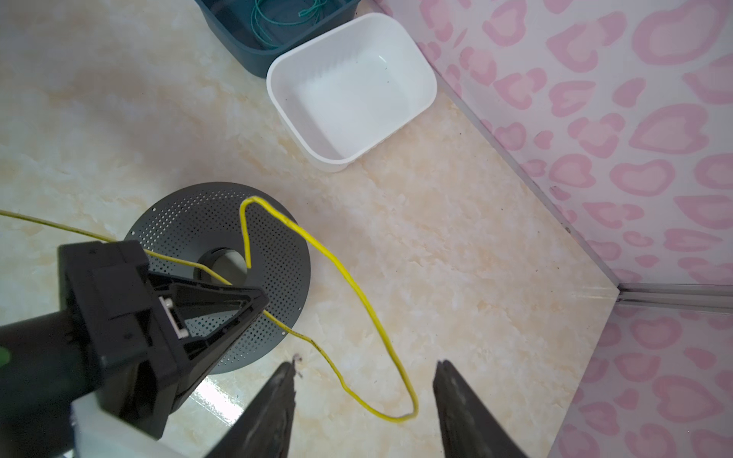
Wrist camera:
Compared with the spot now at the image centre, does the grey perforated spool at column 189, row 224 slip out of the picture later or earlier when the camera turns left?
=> later
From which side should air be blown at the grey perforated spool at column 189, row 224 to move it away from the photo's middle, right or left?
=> right
